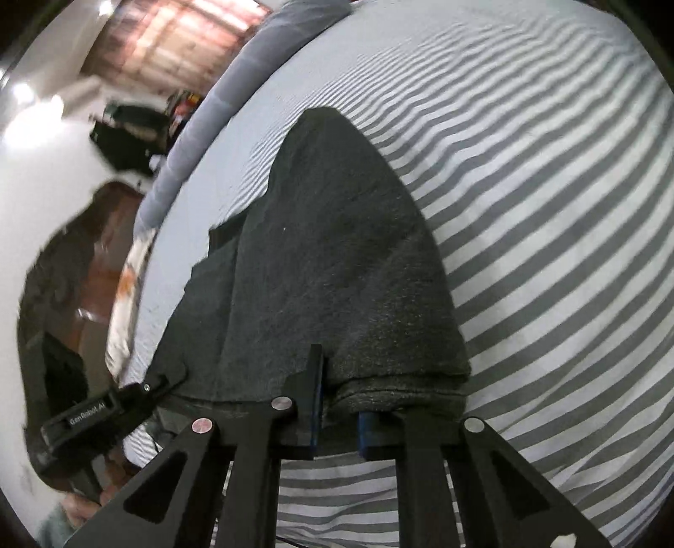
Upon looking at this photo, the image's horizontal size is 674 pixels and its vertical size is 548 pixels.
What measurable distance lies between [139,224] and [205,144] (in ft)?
2.03

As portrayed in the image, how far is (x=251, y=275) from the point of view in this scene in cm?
19.7

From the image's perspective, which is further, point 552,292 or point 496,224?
point 496,224

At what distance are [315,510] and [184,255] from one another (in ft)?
1.59

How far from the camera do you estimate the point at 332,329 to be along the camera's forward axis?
0.402 feet

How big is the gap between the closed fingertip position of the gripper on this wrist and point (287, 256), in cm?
7.7

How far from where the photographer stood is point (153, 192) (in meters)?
0.96

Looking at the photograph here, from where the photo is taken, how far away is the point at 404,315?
0.323ft

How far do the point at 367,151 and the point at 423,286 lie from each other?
0.335 feet

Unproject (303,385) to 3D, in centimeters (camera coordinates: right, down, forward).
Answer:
(-1.1, 3.5, 8.8)

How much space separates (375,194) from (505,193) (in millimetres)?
71

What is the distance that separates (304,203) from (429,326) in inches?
4.68

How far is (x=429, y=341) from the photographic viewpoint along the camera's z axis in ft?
0.29

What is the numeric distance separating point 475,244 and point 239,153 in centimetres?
48.2

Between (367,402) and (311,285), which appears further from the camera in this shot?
(311,285)

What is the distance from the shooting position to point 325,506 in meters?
0.12

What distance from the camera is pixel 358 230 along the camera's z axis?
0.431 feet

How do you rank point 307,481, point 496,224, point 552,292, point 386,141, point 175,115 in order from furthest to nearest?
point 175,115
point 386,141
point 307,481
point 496,224
point 552,292

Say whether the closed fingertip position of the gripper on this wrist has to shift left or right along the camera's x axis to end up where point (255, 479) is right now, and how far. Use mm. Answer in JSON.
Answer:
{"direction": "left", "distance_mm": 19}

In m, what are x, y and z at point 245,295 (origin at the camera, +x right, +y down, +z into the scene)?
(-0.069, 0.006, 0.193)

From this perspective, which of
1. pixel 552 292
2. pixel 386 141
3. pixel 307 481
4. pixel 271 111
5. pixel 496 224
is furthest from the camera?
pixel 271 111

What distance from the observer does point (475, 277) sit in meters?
0.11

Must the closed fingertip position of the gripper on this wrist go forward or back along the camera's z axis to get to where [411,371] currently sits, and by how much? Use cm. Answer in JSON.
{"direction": "back", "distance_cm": 4.5}

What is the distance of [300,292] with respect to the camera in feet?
0.49

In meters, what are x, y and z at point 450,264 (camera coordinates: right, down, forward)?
(0.056, -0.011, 0.117)

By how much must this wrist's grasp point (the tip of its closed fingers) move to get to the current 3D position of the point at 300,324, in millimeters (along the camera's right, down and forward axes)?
(-20, -16, 11)

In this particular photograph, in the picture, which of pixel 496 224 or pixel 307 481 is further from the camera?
pixel 307 481
